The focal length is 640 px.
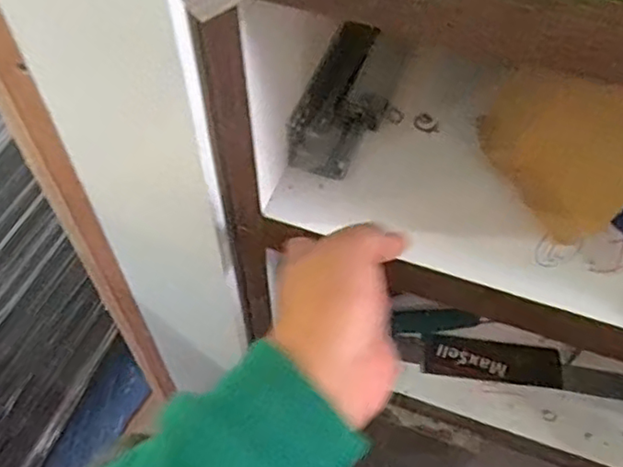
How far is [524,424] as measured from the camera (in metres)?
0.59

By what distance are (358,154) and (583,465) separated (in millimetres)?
360

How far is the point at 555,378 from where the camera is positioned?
0.61 m

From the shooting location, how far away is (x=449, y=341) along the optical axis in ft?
2.06

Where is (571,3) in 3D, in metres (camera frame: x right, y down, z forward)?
(0.102, -0.091, 0.249)

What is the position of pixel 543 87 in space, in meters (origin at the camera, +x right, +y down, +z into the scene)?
(0.145, -0.091, 0.398)

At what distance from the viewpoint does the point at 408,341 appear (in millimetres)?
625

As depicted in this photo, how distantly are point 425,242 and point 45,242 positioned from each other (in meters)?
0.48

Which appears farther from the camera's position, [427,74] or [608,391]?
[608,391]

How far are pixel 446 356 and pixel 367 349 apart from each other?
32.8 centimetres

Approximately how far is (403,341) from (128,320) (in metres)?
0.28

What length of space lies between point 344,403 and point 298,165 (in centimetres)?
21.7

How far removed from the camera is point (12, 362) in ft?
2.43

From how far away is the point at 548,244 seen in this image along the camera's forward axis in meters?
0.43

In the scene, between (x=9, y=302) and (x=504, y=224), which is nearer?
(x=504, y=224)

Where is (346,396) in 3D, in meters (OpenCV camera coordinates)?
(0.017, 0.079, 0.306)

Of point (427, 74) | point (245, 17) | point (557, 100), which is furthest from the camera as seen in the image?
point (427, 74)

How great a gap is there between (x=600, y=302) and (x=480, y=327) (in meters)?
0.21

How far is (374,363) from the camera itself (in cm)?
32.0

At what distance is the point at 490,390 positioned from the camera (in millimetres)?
606

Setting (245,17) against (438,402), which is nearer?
(245,17)

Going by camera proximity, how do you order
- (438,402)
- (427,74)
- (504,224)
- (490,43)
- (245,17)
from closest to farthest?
(490,43) < (245,17) < (504,224) < (427,74) < (438,402)

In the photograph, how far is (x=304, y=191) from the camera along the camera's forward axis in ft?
1.52
